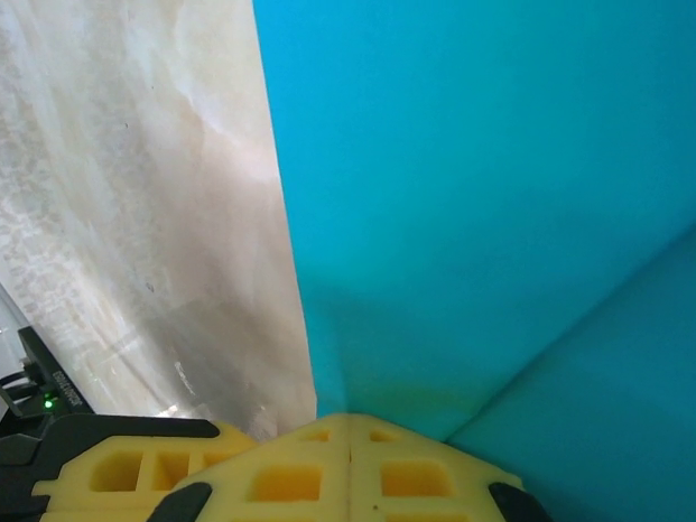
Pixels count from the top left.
[request] So how far away from us is the spot at pixel <530, 427> in this picture?
[reply] 0.066 m.
[request] So how far away from us is the spot at pixel <82, 299> in this picture?
[reply] 0.214 m.
[request] So how far away from us is the spot at pixel <93, 208> in this picture?
[reply] 0.159 m.
